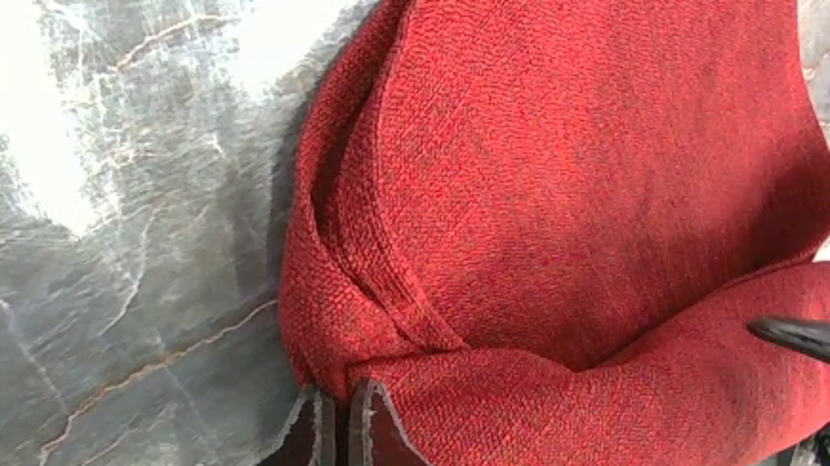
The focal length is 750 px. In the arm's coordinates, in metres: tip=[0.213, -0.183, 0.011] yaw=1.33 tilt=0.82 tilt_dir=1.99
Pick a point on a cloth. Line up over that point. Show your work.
Cloth: pixel (564, 170)
Where the gripper would land: (322, 386)
Offset right in the image ≈ 0.074 m
Offset up in the image ≈ 0.034 m
Image right, in the arm's axes = (cos(yaw), sin(yaw)) = (cos(1.33), sin(1.33)) = (0.238, 0.971)
Image up, in the arm's axes = (-sin(yaw), cos(yaw)) = (-0.971, 0.238)
Move = offset right × image right + offset up × image up = 0.074 × (0.238, 0.971) + 0.034 × (-0.971, 0.238) = (-0.015, 0.080) m
Target = tip + move = (0.213, -0.183) + (-0.015, 0.080) = (0.198, -0.103) m
Distance to move = √((-0.015)² + 0.080²) = 0.081 m
Lined up before the move (within 0.02 m)? 0.081 ≥ 0.02, so no
